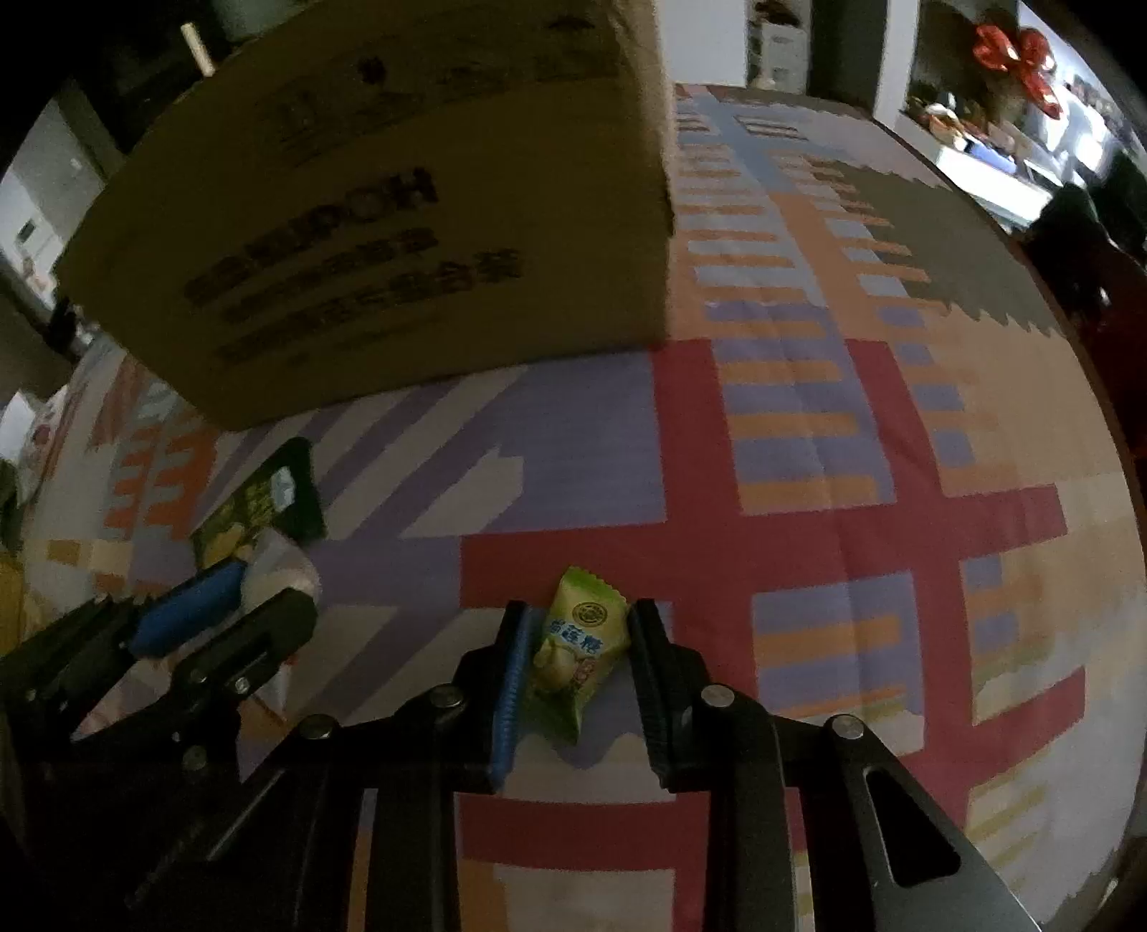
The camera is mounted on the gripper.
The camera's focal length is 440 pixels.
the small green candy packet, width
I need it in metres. 0.021 m
